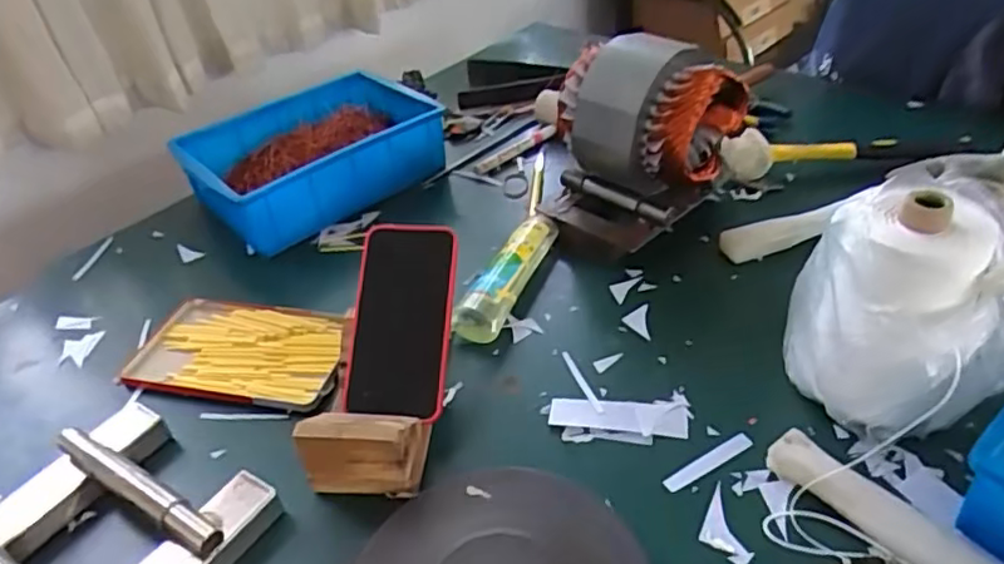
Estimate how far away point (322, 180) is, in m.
0.825
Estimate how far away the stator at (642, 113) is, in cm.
74.5
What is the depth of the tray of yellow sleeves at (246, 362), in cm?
66.7
